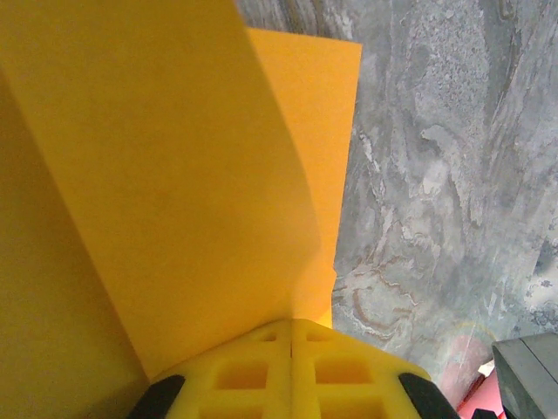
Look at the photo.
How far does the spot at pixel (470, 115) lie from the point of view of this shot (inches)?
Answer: Roughly 5.9 inches from the viewpoint.
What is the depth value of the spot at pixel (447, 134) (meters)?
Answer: Approximately 0.138 meters.
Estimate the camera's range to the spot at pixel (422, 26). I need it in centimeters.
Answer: About 10.3 centimeters.
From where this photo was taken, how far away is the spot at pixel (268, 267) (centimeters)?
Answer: Close to 8.0 centimeters.
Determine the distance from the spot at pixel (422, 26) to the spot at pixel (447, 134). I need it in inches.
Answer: Best guess: 1.9 inches.
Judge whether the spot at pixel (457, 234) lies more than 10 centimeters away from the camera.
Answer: yes
